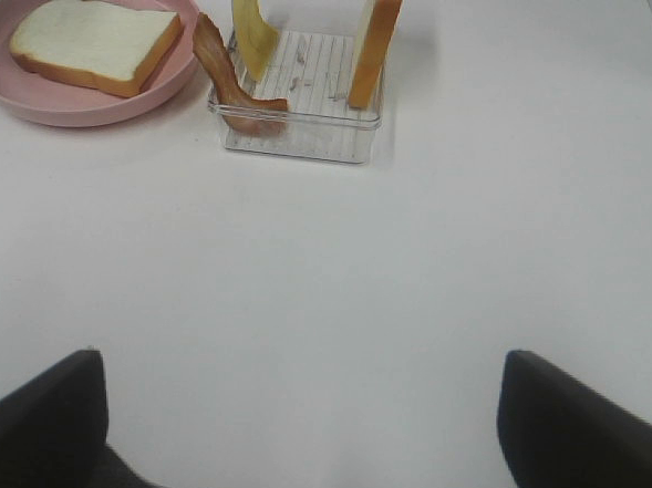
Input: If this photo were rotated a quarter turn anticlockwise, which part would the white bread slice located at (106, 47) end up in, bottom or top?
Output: bottom
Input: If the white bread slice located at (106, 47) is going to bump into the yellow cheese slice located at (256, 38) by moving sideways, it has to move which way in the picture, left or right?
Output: right
